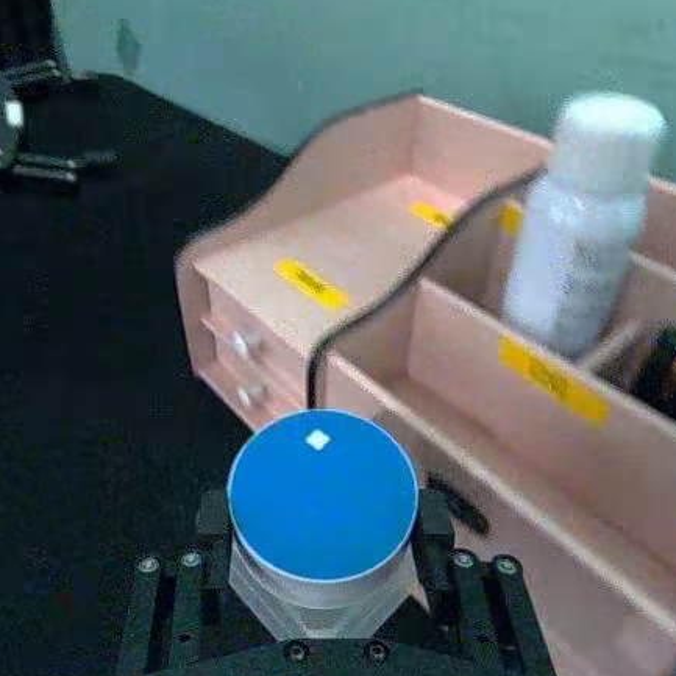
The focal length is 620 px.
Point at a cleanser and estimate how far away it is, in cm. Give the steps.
Pixel: (581, 225)
Edge pixels: (526, 199), (636, 241)
Size in pixels = √((636 − 526)² + (241 − 199)²) = 118 px
True size ≈ 4.3 cm
Depth = focal length × true size / size in pixels = 620 × 4.3 / 118 = 22.6 cm
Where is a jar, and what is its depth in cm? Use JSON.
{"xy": [323, 511], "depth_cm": 14.7}
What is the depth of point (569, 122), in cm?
22.0
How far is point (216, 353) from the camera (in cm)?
38.2
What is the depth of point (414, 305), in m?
0.293
